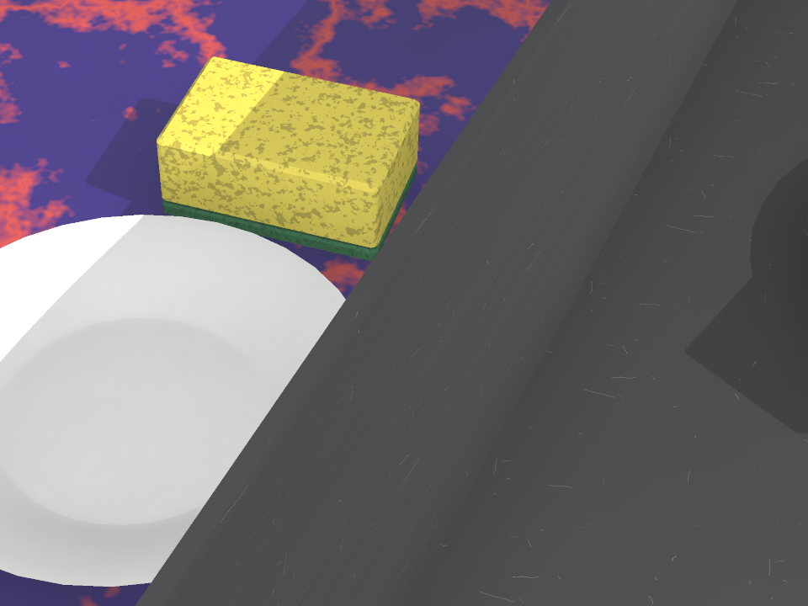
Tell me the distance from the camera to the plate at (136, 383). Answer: 0.576 m
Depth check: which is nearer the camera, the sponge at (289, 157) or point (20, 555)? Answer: Point (20, 555)
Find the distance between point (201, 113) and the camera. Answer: 0.629 m
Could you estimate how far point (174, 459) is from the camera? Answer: 0.553 m
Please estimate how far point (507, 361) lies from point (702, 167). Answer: 0.175 m
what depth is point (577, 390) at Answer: 0.581 m
